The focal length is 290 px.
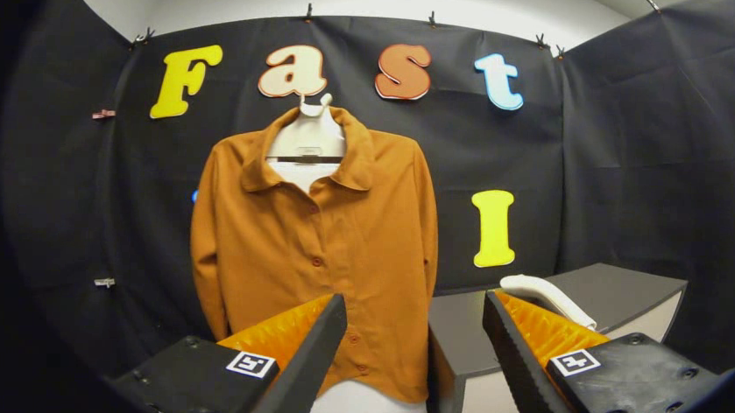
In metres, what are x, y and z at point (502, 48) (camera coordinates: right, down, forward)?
(0.560, -0.782, 0.959)

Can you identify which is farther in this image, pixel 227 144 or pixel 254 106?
pixel 254 106

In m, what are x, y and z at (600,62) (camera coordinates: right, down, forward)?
(0.998, -0.710, 0.786)

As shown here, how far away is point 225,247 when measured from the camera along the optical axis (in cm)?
43.5

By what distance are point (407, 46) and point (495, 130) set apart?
1.633 ft

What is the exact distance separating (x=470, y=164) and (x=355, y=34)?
2.306 ft

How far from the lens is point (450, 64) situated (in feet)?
3.022

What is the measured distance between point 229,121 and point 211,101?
0.126 metres

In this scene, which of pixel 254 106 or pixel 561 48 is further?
pixel 561 48

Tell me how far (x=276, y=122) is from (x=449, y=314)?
500 mm

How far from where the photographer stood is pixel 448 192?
3.089 feet

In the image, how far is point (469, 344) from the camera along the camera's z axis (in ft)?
1.239

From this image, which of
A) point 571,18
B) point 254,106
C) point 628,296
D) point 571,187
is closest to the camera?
point 628,296

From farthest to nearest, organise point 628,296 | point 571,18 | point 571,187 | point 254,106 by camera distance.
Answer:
1. point 571,18
2. point 571,187
3. point 254,106
4. point 628,296

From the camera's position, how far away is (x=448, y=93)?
36.32 inches

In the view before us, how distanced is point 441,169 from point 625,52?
1.021 meters

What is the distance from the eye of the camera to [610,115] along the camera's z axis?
2.618 ft

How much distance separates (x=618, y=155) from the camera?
784mm

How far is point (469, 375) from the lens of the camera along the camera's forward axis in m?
0.302

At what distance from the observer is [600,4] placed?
4.535ft

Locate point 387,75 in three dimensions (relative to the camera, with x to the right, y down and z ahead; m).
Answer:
(0.055, -0.518, 0.898)

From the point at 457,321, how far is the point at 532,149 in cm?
85.9

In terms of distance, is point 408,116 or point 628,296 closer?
point 628,296
